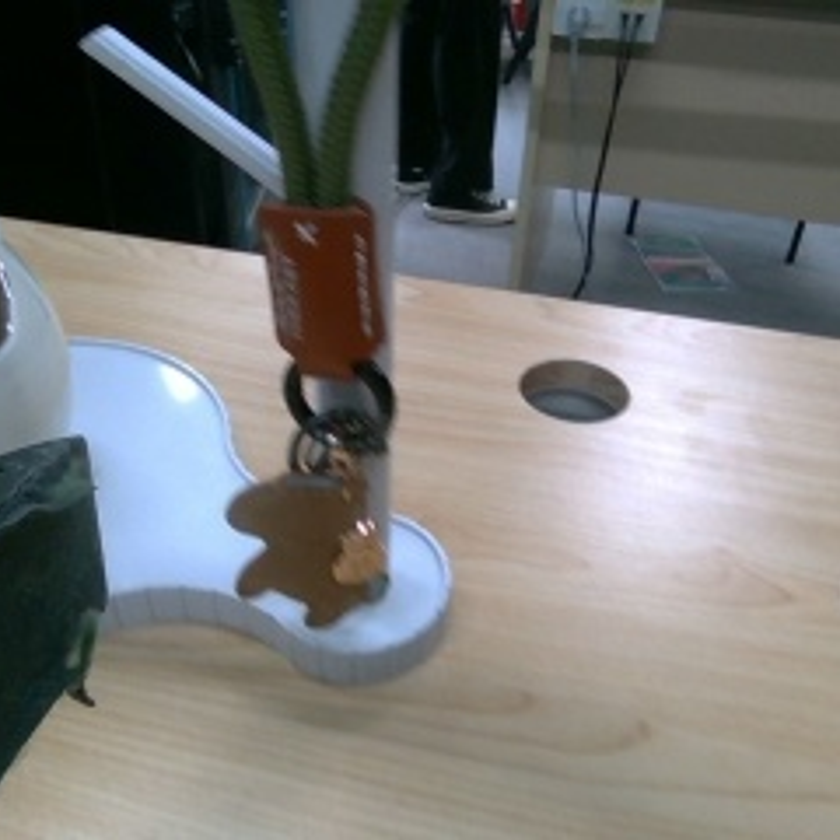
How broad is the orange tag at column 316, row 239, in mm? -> 21
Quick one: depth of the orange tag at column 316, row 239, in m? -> 0.145
